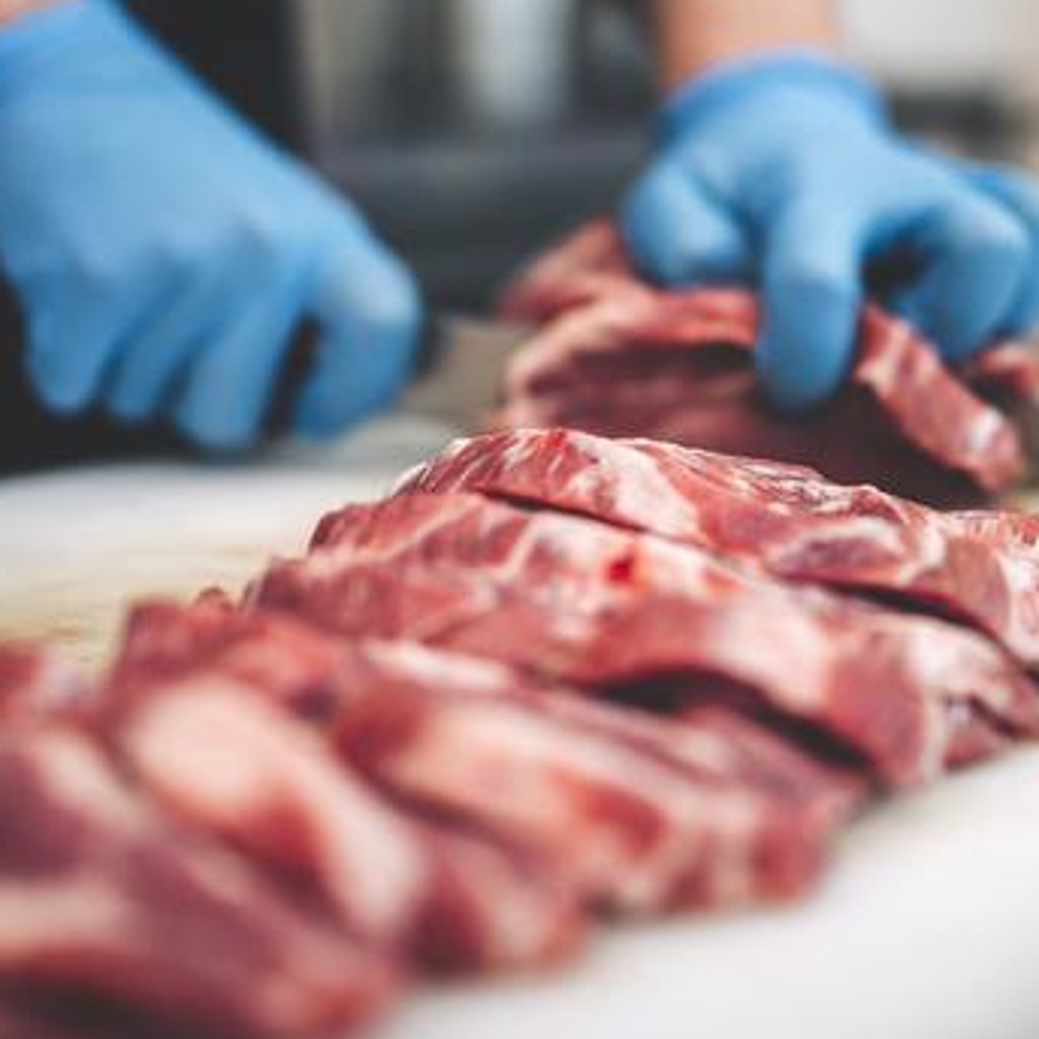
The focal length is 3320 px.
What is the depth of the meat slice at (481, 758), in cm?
72.2
